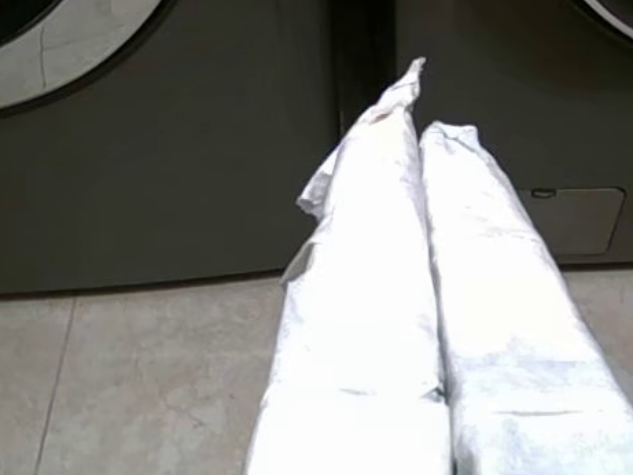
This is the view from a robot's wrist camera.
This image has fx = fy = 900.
3D dist the surface at <523, 10> to the surface at <140, 319>	54.9 centimetres
the surface at <139, 365> z distance from camera	97.7 centimetres
estimated 3D distance, the surface at <597, 51> to the surface at <69, 116>	46.5 centimetres
the surface at <523, 10> distance from lens	70.6 centimetres
depth at the surface at <2, 176>	85.1 centimetres
depth at the surface at <88, 191>	87.9 centimetres
